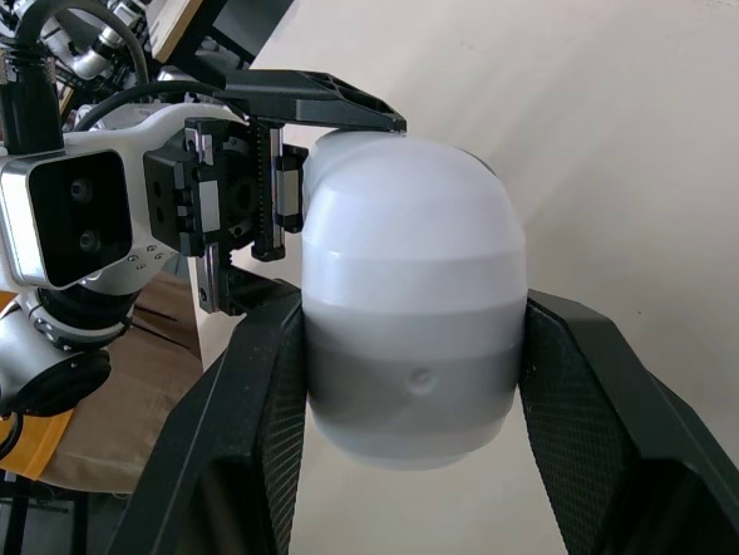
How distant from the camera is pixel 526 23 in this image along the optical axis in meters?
0.27

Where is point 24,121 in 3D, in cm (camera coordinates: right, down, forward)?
(-9.9, -4.5, 13.9)

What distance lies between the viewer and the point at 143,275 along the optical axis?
0.29 metres

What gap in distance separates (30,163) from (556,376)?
0.14 meters

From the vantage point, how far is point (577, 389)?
2.71 inches

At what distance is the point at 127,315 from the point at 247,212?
0.20 m

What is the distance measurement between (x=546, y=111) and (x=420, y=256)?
19.9 cm

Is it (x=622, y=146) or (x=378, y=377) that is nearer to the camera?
(x=378, y=377)

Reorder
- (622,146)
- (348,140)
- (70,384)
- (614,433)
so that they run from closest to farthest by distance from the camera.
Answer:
(614,433), (348,140), (622,146), (70,384)

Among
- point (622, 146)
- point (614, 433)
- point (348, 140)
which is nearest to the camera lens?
point (614, 433)

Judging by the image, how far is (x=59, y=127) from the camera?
150 mm

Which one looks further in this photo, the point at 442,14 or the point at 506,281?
the point at 442,14

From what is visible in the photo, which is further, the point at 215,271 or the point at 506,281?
the point at 215,271

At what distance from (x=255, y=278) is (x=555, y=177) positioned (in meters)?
0.14

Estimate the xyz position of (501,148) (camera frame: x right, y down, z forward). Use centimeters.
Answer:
(6.9, -6.7, 25.7)

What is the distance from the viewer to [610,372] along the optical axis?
0.07 meters

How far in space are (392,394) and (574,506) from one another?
0.03m

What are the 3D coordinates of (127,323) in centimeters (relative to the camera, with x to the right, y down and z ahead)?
(-16.3, 3.1, 32.9)

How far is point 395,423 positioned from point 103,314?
10.99 inches

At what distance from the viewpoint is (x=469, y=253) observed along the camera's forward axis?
8.0cm

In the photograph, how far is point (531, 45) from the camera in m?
0.27

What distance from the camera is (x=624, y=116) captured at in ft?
0.69

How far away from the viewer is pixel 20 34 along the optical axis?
136 millimetres
